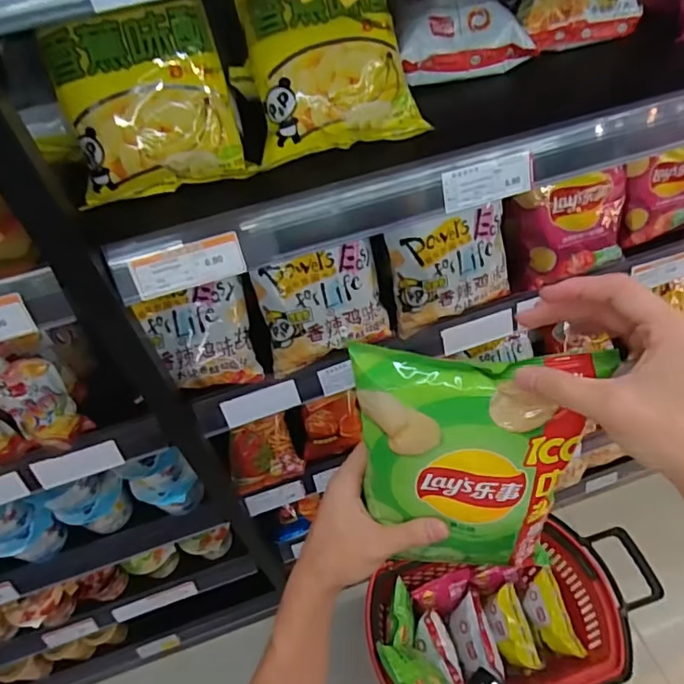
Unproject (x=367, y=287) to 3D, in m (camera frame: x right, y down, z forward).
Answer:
(0.030, -0.064, 0.635)

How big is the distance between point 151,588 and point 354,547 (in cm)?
81.2

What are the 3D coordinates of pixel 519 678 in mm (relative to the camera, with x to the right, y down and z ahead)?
(383, 724, 1160)

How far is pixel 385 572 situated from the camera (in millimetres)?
1061

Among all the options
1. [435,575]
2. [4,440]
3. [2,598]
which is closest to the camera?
[4,440]

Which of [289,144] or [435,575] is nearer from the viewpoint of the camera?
[289,144]

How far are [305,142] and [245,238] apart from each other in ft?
0.491

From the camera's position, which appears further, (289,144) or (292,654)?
(289,144)

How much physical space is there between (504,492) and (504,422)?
59 mm

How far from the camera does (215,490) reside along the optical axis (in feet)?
2.656

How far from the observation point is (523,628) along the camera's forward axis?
3.609 feet

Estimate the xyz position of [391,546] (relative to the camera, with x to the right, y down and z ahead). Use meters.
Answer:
(0.037, 0.152, 0.401)

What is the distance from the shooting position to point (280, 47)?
49.1 cm

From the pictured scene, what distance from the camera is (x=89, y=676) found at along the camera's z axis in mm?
1231

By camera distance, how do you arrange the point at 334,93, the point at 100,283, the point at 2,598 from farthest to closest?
the point at 2,598, the point at 334,93, the point at 100,283

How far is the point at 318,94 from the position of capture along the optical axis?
0.498 metres

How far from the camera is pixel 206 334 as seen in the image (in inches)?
24.48

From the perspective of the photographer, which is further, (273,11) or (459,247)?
(459,247)

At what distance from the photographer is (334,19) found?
1.597ft

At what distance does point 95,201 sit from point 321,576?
1.285ft

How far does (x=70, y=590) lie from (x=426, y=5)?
106.2 centimetres

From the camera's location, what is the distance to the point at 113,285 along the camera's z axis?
1.531ft

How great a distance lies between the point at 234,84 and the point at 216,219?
140 millimetres
